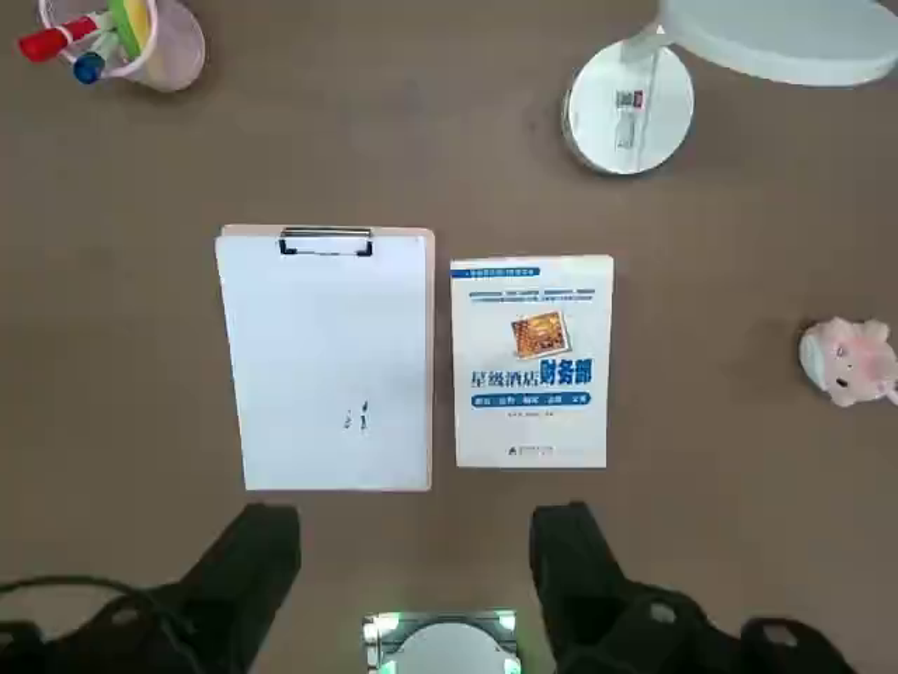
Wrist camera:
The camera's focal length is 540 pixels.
1. Drag the white foldable desk lamp horizontally toward the nearest side edge of the frame. Which of its sides is at the front, right or left?
Right
2. If a marble started at the white foldable desk lamp and rolled straight toward the left edge of the photo, would it cross the photo's centre line?
Yes
